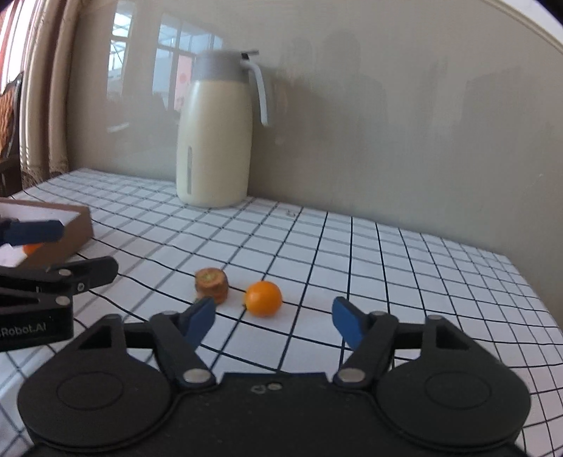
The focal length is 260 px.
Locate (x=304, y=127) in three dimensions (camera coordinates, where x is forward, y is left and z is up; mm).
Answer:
(458, -54, 210)

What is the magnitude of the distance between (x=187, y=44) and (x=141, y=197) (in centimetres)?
35.4

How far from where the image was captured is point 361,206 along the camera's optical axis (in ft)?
1.612

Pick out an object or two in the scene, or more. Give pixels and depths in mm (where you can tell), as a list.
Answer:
- small orange fruit (263, 298): 225 mm
- curtain (46, 88)
- cream jug (215, 141): 393 mm

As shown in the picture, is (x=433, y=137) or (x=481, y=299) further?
(x=433, y=137)

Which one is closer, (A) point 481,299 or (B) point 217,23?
(A) point 481,299

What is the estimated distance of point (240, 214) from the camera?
43.9cm

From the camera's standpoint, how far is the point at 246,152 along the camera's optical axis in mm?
436

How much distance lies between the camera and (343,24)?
352mm

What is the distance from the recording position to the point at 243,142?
0.420 meters

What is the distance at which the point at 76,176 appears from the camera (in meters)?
0.551

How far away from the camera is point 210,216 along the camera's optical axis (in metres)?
0.420

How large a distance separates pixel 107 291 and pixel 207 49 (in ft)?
1.639

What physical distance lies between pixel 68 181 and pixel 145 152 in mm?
229

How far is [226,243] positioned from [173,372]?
297 millimetres

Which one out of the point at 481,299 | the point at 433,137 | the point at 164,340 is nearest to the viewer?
the point at 164,340

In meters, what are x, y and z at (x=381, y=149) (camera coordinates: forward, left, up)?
(0.436, -0.195, 0.165)

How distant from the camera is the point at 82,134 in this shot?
0.600 metres
